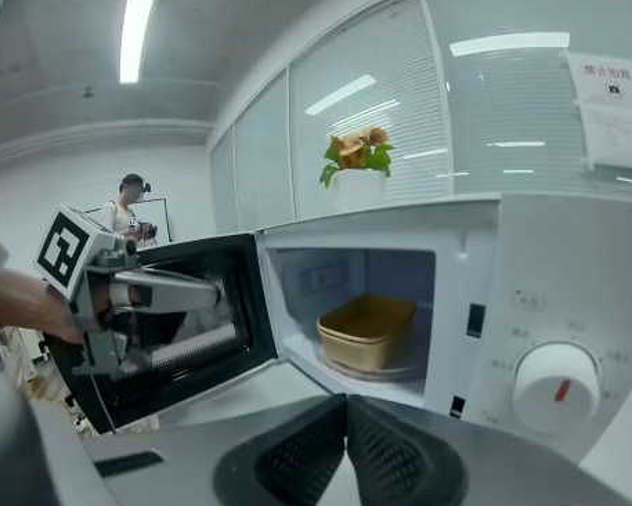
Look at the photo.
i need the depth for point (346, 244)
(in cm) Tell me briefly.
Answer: Approximately 19.1 cm.
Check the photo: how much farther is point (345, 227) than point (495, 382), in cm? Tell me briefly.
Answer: Around 12.0 cm deeper.
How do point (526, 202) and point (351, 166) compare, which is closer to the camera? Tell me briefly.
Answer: It looks like point (526, 202) is nearer.
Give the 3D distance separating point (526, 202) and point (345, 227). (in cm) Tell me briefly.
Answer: ~14.1 cm
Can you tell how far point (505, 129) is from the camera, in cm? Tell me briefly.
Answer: Roughly 55.6 cm.
